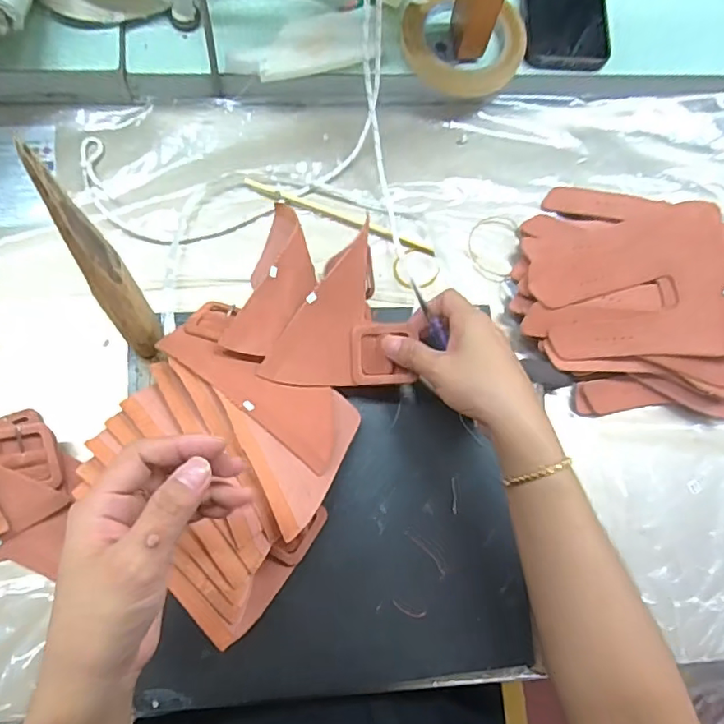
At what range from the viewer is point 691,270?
1.660 feet

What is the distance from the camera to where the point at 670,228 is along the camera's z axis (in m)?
0.535

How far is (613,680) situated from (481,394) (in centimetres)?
19.2

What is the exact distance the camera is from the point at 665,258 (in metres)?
0.515

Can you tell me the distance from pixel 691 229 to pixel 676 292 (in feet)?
0.256

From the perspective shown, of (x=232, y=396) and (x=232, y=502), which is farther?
(x=232, y=396)

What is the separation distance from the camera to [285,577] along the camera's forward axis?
39.0 cm

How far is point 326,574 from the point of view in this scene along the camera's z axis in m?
0.398

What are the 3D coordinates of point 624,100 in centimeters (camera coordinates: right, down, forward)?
(25.2, -24.2, 59.5)

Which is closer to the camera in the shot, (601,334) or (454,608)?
(454,608)

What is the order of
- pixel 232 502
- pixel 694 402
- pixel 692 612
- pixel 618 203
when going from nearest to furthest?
pixel 232 502 < pixel 692 612 < pixel 694 402 < pixel 618 203

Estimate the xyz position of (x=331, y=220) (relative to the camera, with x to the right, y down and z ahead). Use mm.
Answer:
(-30, -121, 527)

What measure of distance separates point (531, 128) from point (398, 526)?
1.331 ft

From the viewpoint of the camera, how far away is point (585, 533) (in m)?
0.337

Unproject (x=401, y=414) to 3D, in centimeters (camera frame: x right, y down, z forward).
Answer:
(3.1, 4.8, 44.8)

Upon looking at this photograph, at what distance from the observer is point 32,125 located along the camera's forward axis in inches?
20.84

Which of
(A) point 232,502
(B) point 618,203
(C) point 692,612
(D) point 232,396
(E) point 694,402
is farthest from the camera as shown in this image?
(B) point 618,203

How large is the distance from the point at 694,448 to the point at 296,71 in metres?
0.483

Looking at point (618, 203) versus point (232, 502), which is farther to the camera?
point (618, 203)

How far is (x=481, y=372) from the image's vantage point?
36.7cm

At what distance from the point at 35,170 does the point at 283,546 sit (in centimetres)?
27.5

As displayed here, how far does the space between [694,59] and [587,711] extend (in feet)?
1.992

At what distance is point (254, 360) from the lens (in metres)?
0.407
